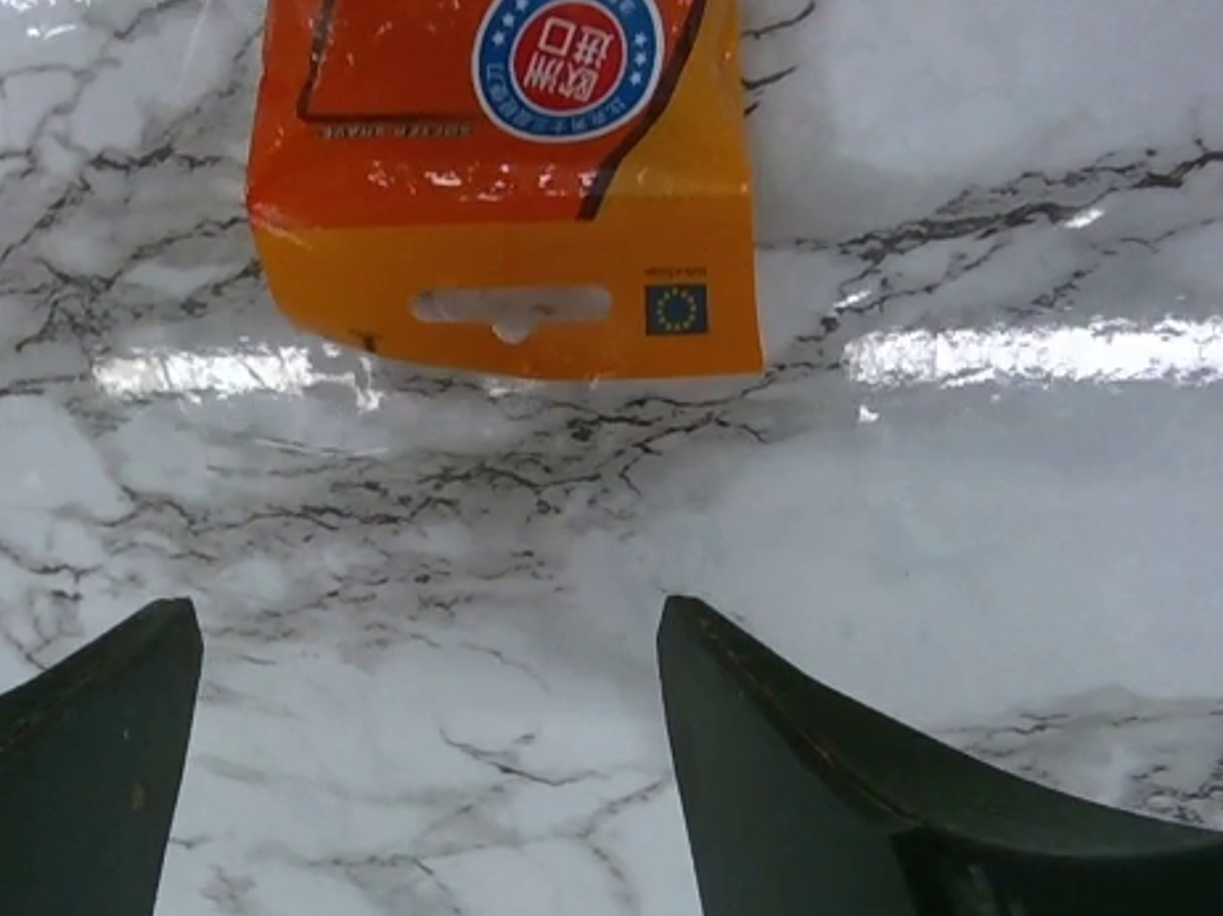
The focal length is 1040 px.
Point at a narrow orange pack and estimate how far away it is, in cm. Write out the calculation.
Location: (498, 160)
Endpoints: (258, 113), (742, 113)
Size in the image = 742 − 258 = 484 px
Physical size ≈ 6.7 cm
Distance from the camera = focal length × physical size ÷ size in the image = 1040 × 6.7 ÷ 484 = 14.4 cm
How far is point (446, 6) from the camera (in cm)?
12.8
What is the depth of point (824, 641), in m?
0.194
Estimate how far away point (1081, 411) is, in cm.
16.5
